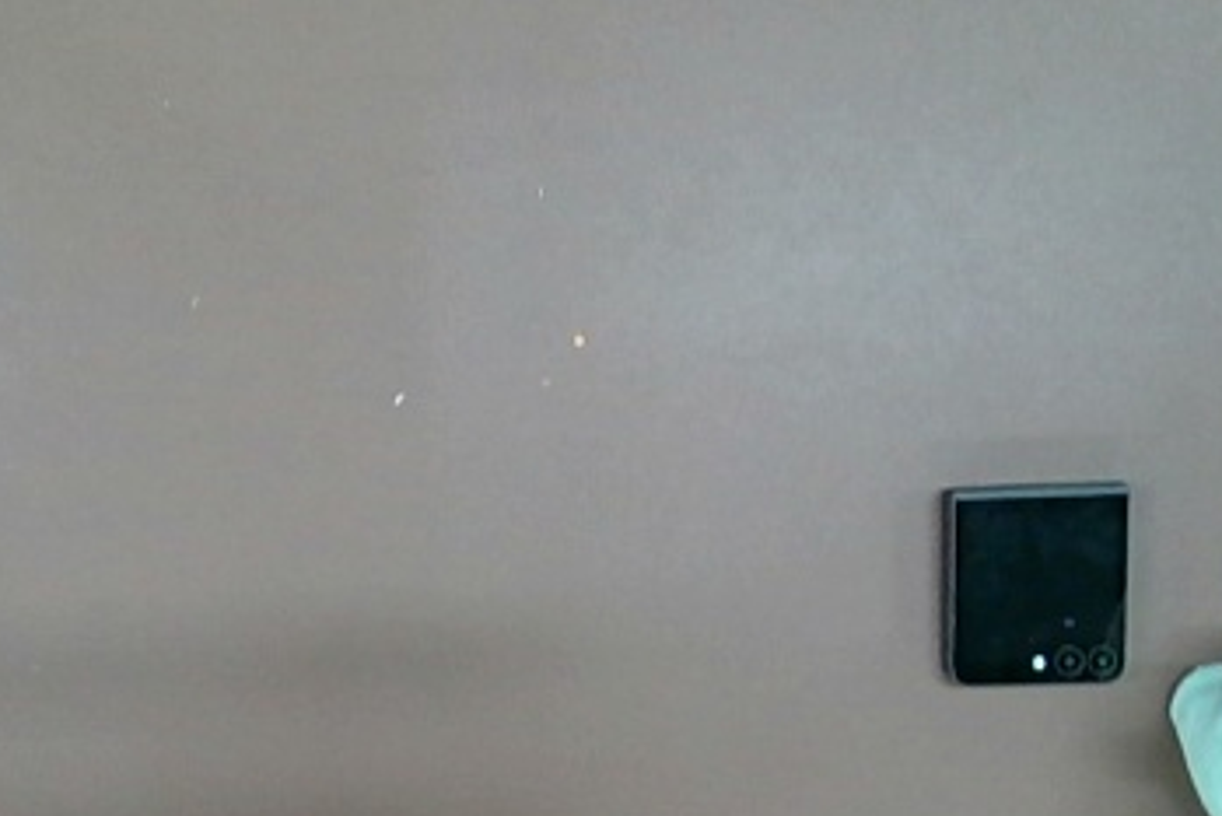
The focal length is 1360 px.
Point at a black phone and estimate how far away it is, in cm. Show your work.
Pixel: (1031, 555)
Edge pixels: (1036, 485), (1036, 684)
Size in pixels = 684 - 485 = 199 px
Actual size ≈ 8.3 cm
Depth = focal length * actual size / size in pixels = 1360 * 8.3 / 199 = 56.7 cm
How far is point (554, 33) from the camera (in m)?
0.555
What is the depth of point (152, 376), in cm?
59.2
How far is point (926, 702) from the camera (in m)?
0.580
